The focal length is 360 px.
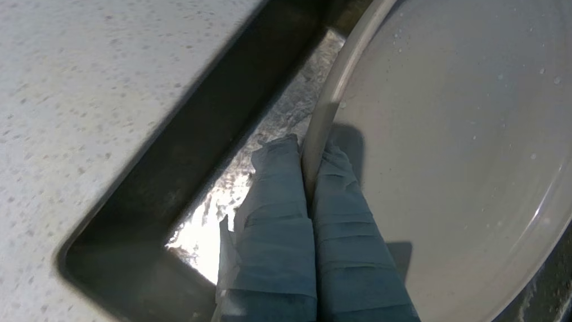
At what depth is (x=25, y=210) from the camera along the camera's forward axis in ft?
0.704

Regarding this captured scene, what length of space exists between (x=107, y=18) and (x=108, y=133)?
0.084 m

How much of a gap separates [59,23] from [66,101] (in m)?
0.058

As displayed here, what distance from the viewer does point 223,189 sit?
0.444 meters

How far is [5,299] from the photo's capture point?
0.203 m

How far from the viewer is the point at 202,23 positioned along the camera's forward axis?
25.6 cm

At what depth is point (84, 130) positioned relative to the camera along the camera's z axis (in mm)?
229

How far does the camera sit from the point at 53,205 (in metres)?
0.217

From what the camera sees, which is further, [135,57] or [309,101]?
[309,101]

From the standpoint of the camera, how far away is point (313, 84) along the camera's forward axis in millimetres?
491

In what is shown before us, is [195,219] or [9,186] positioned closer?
[9,186]

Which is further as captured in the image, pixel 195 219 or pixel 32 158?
pixel 195 219

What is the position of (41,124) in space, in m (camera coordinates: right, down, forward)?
(-0.161, -0.024, 0.227)

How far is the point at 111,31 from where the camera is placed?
24.5cm

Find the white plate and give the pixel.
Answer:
(468, 151)

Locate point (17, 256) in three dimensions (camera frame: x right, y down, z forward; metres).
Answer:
(-0.165, 0.059, 0.209)
